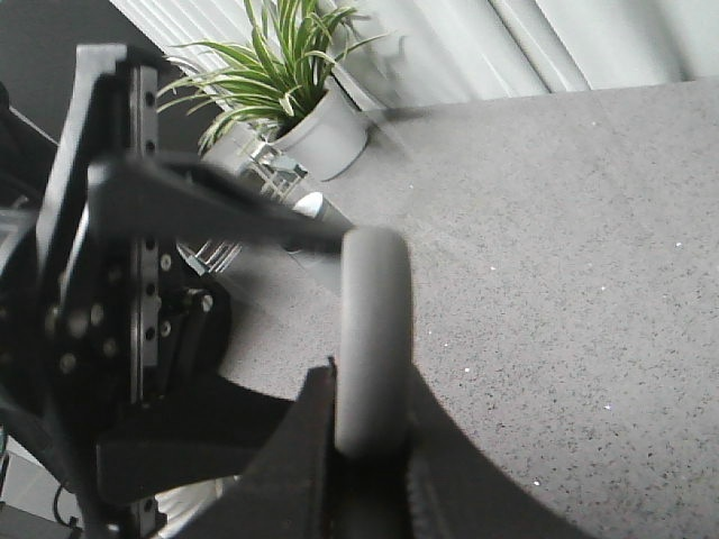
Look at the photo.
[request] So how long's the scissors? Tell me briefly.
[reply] The real-world length of the scissors comes to approximately 3.6 cm.
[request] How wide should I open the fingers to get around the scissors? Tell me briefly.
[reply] Side to side, the width of the scissors is about 1.1 cm.
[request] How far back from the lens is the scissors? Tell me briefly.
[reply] Along the camera's viewing axis, the scissors is 8.2 cm out.
